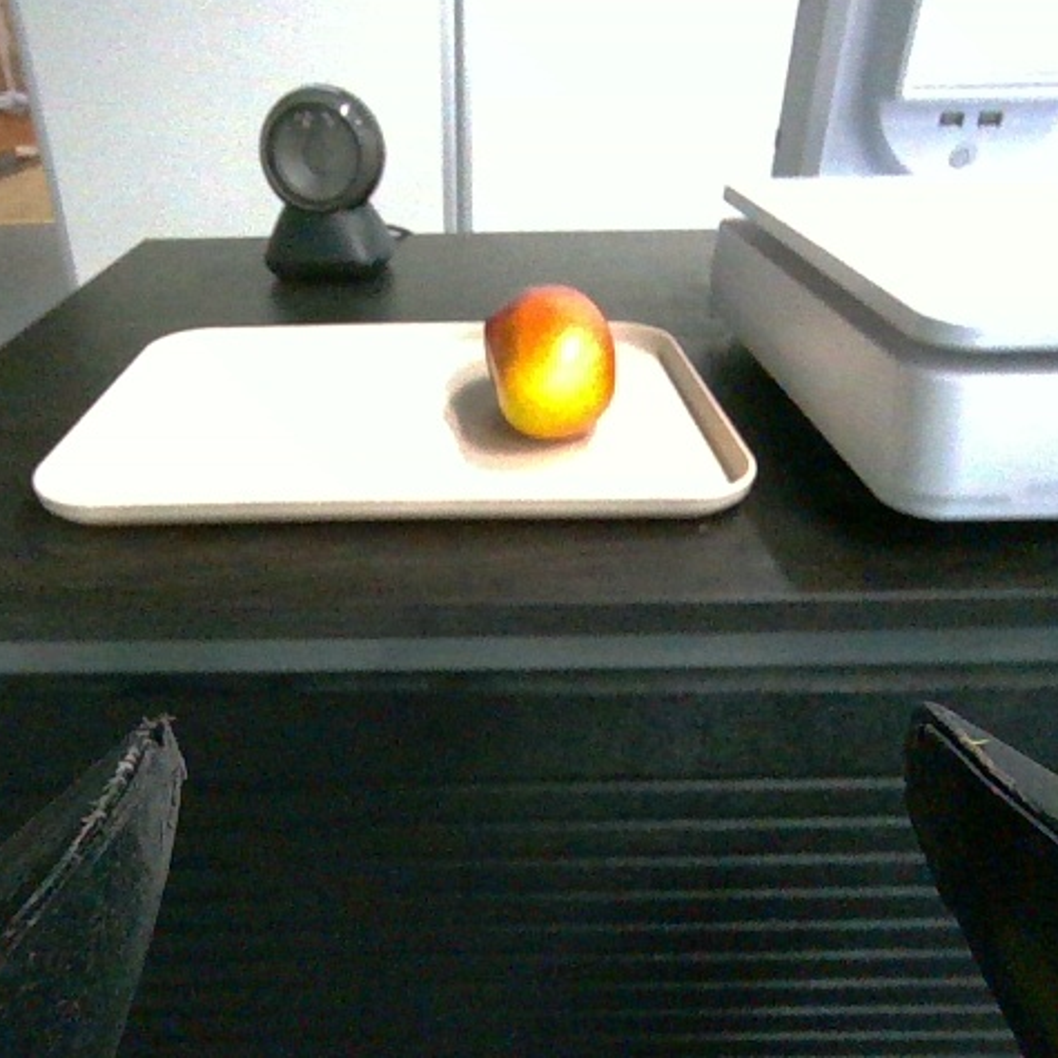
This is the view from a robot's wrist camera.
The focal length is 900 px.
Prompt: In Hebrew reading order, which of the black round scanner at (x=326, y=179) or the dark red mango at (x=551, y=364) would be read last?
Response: the black round scanner

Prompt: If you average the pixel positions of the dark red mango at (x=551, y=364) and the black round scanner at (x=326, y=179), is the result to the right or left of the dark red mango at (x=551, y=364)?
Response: left

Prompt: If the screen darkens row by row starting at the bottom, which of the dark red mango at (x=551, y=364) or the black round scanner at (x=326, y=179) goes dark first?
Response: the dark red mango

